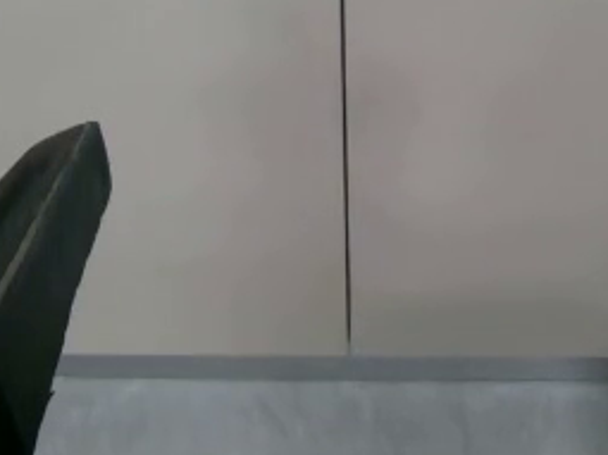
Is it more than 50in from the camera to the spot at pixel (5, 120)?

No

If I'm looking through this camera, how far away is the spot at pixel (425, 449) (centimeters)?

~79.6cm

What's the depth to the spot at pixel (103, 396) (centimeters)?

~85.3cm

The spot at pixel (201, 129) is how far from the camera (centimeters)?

~57.3cm

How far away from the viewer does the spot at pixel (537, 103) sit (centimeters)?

~54.6cm

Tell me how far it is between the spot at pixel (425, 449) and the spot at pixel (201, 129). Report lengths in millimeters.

~424mm

